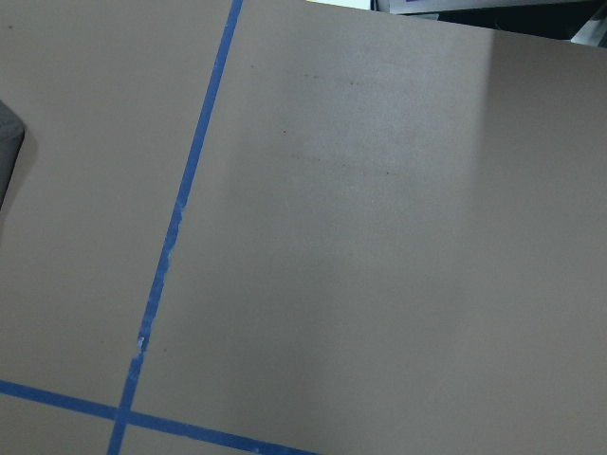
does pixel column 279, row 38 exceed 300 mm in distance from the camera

yep

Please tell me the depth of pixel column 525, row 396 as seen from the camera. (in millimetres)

351

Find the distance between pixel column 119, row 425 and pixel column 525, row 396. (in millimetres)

328

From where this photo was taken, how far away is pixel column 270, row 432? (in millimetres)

351

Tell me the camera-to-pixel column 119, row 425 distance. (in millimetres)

355

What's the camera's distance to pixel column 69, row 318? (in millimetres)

374

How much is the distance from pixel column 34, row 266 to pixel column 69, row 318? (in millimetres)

58

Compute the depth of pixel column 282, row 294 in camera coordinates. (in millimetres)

373

